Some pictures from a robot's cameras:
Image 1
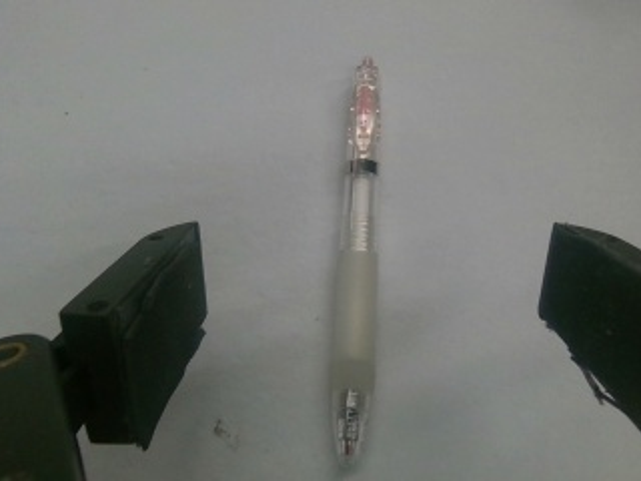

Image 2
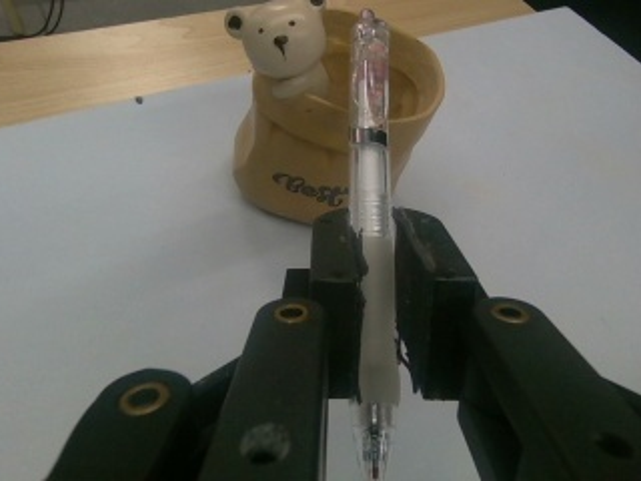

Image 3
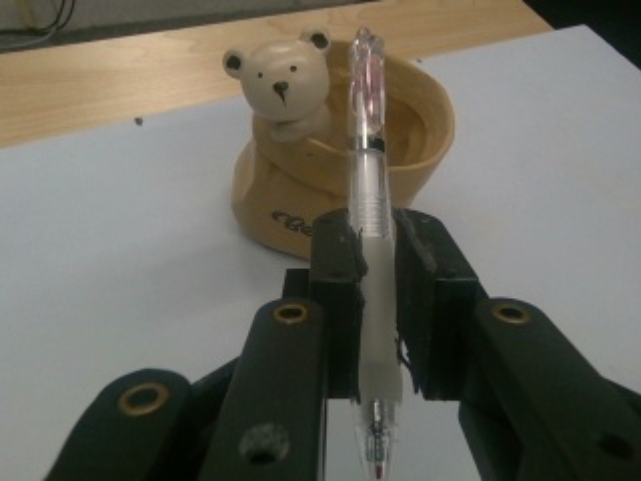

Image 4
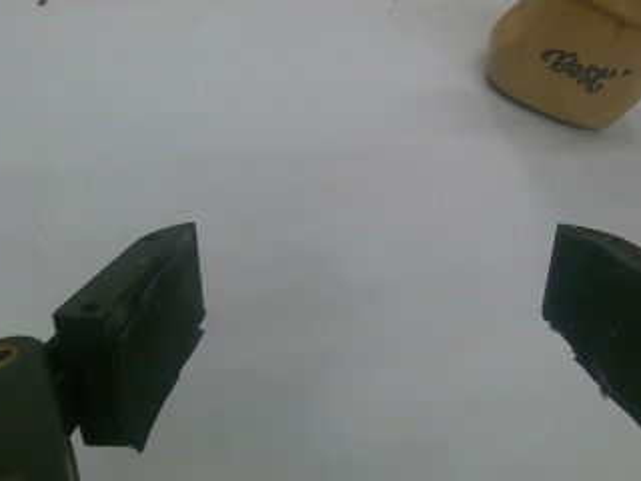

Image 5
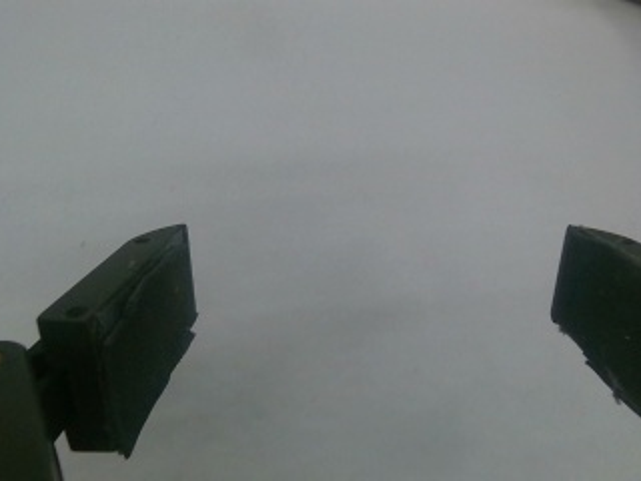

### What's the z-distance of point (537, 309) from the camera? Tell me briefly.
Close to 5.9 in.

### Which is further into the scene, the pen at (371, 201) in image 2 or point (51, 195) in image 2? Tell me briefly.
Point (51, 195) in image 2, I'd say.

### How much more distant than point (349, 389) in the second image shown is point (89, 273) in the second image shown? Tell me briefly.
Looks like 4.3 in.

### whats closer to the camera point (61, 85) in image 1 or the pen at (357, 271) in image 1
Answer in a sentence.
The closer one is the pen at (357, 271) in image 1.

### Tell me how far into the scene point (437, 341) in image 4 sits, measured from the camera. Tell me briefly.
6.2 in, roughly.

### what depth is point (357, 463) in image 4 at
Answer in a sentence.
It's about 5.2 in away.

